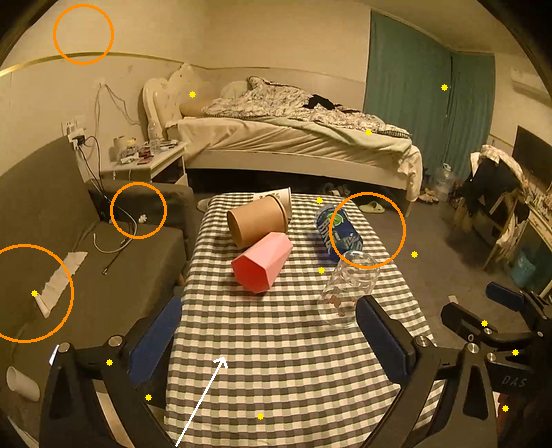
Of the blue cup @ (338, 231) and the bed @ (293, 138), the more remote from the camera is the bed.
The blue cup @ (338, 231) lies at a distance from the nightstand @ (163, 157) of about 1005 mm.
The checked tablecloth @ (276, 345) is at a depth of 250 mm.
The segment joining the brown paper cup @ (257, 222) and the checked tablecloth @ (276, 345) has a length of 197 mm.
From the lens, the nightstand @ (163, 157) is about 975 mm away.
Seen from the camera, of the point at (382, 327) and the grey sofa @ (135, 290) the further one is the grey sofa @ (135, 290).
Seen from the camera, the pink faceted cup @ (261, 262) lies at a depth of 285 mm.
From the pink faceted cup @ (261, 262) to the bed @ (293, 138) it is 1225 mm.
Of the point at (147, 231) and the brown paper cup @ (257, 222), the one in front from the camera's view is the brown paper cup @ (257, 222).
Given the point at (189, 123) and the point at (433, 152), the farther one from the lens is the point at (433, 152).
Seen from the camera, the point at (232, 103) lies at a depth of 1384 mm.
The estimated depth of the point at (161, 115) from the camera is 1207 mm.
